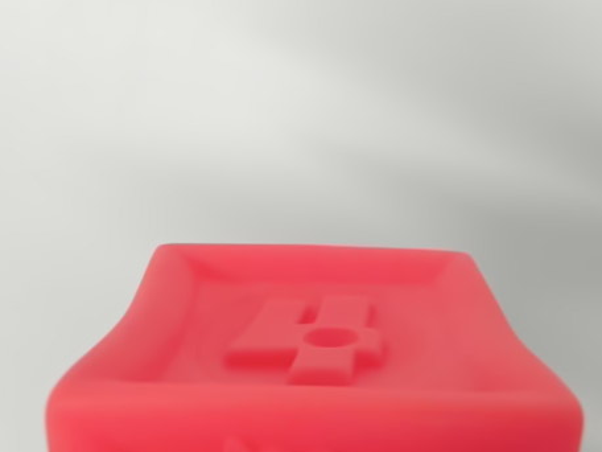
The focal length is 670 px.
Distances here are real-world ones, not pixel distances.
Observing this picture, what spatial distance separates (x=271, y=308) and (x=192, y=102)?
0.556ft

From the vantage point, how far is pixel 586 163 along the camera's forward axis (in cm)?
24.8

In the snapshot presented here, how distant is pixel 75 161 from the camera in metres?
0.256

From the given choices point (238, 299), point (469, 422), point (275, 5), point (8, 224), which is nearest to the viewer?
point (469, 422)

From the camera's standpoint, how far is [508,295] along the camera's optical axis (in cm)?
26.1

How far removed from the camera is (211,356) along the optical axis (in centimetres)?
8.2

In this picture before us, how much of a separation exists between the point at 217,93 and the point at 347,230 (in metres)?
0.071

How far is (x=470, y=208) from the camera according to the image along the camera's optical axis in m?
0.254

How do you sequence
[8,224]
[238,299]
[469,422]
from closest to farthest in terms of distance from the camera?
[469,422] → [238,299] → [8,224]

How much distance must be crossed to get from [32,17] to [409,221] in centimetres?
15.4

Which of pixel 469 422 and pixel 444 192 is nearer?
pixel 469 422

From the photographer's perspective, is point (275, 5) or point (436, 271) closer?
point (436, 271)

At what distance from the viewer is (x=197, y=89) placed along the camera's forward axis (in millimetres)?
247

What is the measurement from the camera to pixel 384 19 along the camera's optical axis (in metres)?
0.239

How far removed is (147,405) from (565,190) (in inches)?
8.56

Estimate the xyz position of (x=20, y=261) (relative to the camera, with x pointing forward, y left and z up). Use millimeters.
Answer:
(265, 109, -14)

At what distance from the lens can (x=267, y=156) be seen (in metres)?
0.252

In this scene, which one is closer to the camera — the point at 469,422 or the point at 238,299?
the point at 469,422

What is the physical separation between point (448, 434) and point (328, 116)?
7.47 inches

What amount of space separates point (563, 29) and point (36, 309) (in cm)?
22.5

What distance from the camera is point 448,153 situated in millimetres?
249

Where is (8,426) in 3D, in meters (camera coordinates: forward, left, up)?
(0.283, 0.122, -0.084)

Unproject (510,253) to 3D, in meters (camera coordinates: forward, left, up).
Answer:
(0.257, -0.081, -0.011)
